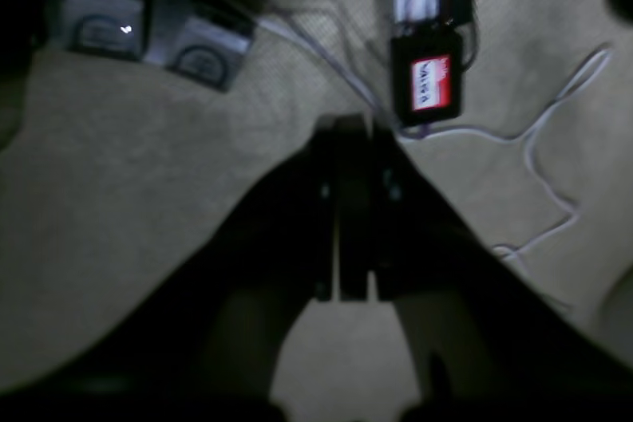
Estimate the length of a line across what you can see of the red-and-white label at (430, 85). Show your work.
Real size ≈ 6.9 cm
Endpoints: (430, 58), (431, 108)
Size in pixels = √((431 - 430)² + (108 - 58)²) = 50 px
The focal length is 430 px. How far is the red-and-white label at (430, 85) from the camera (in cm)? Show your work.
Depth = focal length · real size / size in pixels = 430 · 6.9 / 50 = 59.3 cm
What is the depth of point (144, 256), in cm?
70.8
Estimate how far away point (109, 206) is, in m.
0.651
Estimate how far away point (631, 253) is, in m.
1.004
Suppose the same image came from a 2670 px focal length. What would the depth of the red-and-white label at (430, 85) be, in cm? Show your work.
Depth = focal length · real size / size in pixels = 2670 · 6.9 / 50 = 368.5 cm
